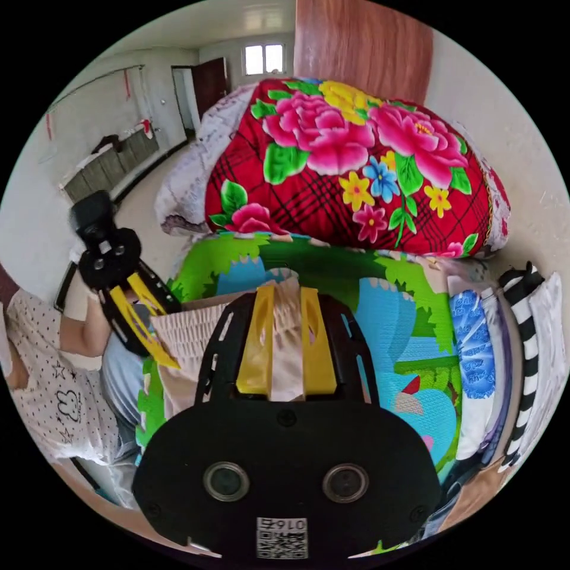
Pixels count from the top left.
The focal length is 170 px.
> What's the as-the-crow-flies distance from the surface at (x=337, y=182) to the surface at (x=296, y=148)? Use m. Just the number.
0.112
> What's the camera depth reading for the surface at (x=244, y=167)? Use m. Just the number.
0.277
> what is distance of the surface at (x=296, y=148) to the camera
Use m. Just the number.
0.271
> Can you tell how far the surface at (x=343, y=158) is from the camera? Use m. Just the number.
0.272
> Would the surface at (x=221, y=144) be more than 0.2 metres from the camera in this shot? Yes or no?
Yes.
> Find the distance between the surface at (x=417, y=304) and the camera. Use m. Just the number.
0.313
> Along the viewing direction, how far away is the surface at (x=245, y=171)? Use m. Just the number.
0.280
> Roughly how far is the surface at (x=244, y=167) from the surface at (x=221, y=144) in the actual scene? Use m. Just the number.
0.098
